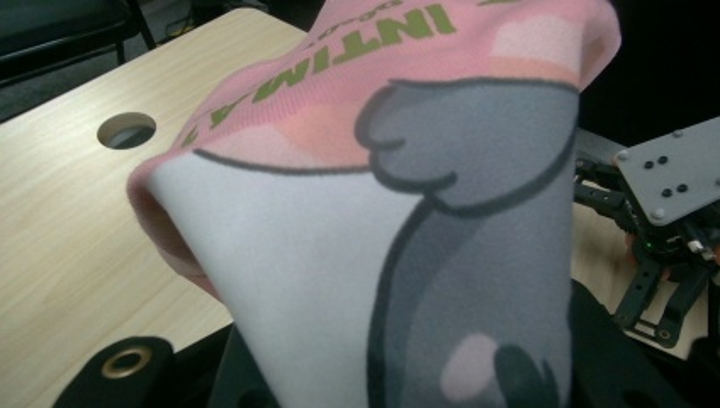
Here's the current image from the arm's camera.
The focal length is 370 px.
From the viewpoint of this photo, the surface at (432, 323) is 5.5cm away.
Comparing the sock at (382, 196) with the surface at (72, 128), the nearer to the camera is the sock at (382, 196).
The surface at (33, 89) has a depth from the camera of 123.4cm.
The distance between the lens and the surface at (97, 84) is 37.2cm.
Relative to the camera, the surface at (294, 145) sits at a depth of 6.2cm.
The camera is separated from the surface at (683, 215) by 21.1cm.
